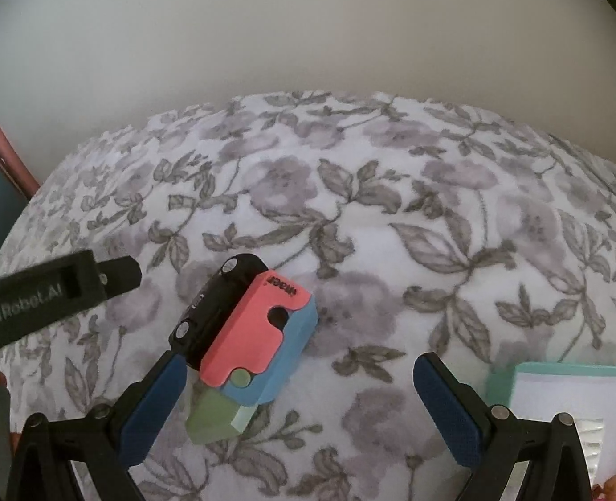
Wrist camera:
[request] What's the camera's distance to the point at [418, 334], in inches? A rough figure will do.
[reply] 6 in.
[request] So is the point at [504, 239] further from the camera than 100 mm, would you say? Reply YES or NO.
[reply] YES.
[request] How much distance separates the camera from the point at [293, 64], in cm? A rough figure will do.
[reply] 34 cm.
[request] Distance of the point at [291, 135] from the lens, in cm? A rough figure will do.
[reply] 27 cm.
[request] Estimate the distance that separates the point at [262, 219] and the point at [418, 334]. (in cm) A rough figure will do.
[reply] 14 cm.
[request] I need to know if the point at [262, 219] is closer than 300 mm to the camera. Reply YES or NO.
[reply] YES.
